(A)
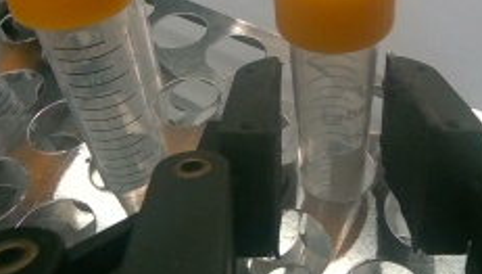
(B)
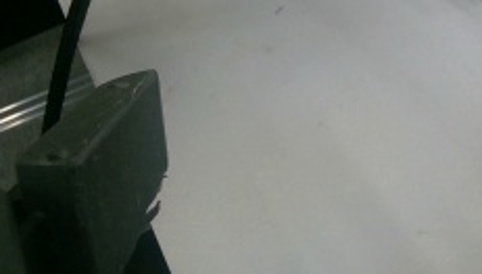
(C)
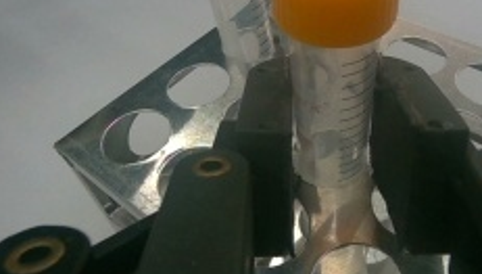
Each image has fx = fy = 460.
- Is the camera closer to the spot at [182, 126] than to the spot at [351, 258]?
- No
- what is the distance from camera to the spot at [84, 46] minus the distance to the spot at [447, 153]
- 21.4 centimeters
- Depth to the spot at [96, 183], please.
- 12.2 centimeters
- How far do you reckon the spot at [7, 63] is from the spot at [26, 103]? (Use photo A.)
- 2.0 centimeters
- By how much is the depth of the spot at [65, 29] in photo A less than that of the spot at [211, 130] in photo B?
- 17.9 centimeters
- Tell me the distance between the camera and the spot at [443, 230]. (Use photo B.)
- 20.2 centimeters
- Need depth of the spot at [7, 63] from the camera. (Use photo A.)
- 14.8 centimeters
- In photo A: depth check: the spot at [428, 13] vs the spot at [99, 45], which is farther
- The spot at [428, 13]
